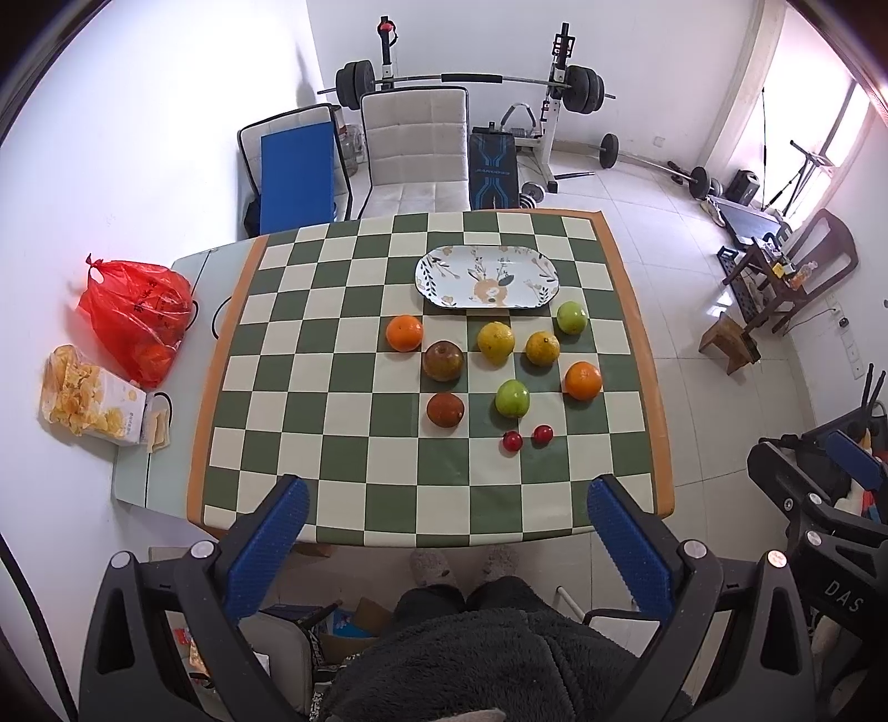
length of the oval patterned plate - 10.9 inches
d(the beige chair near (414, 150), the oval patterned plate near (487, 276)) - 33.2 inches
camera depth of the oval patterned plate - 24.9 inches
